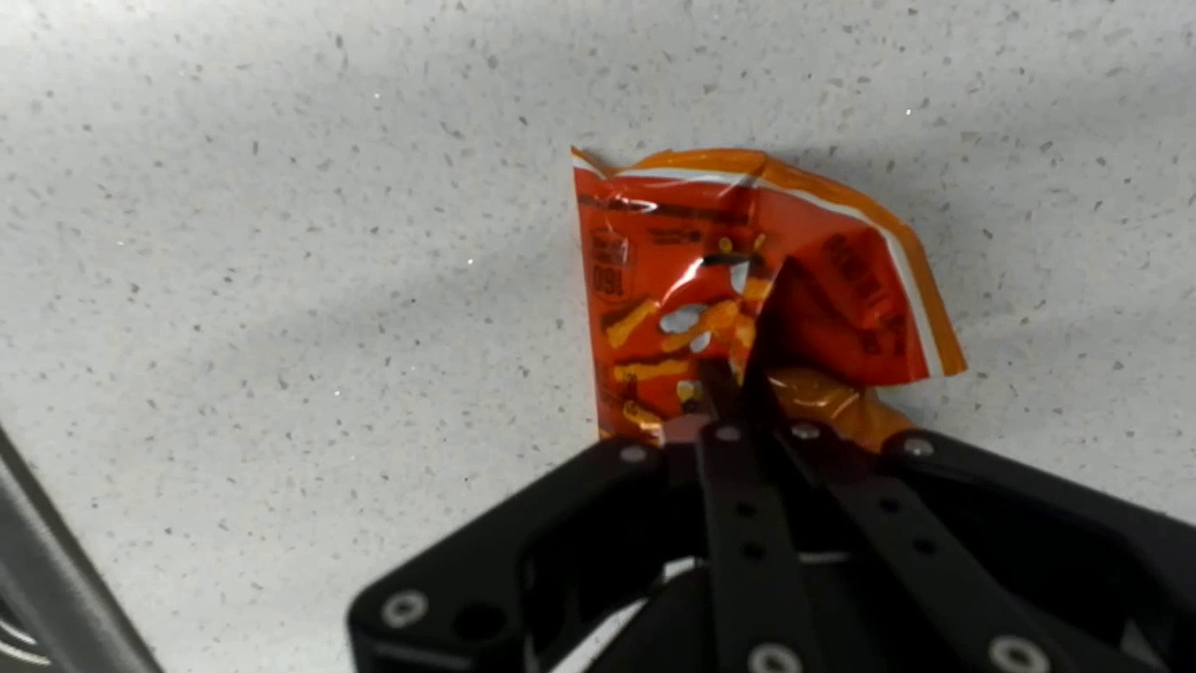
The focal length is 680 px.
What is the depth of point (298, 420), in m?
0.230
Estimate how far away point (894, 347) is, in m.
0.151
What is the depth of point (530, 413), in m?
0.224
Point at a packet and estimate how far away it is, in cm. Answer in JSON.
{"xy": [724, 232], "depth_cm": 16.7}
